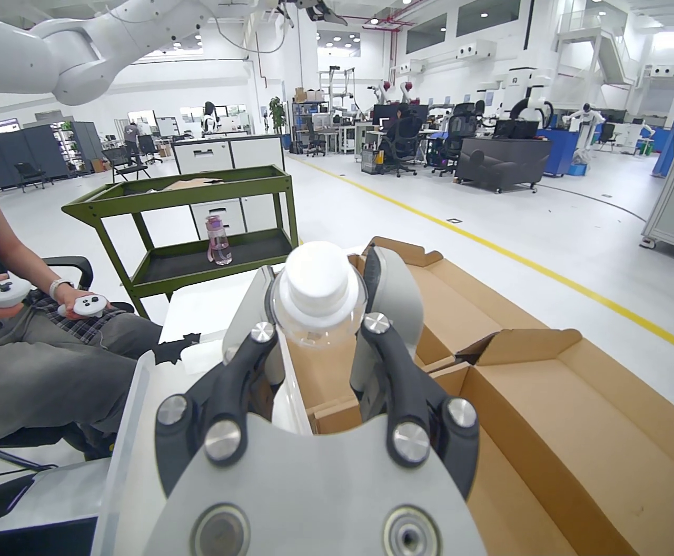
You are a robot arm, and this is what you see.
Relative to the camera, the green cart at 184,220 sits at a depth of 2.894m.
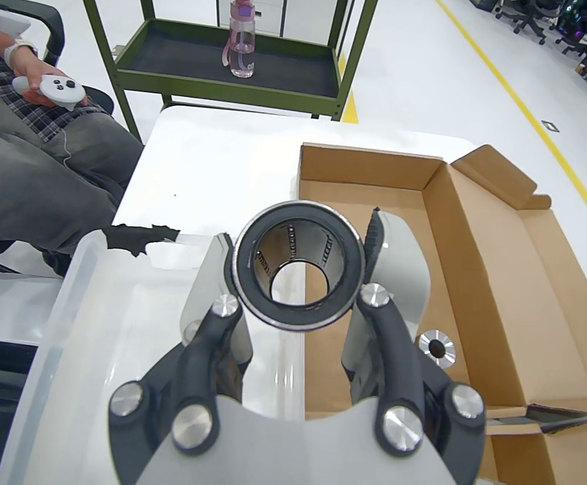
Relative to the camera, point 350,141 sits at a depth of 0.492m.
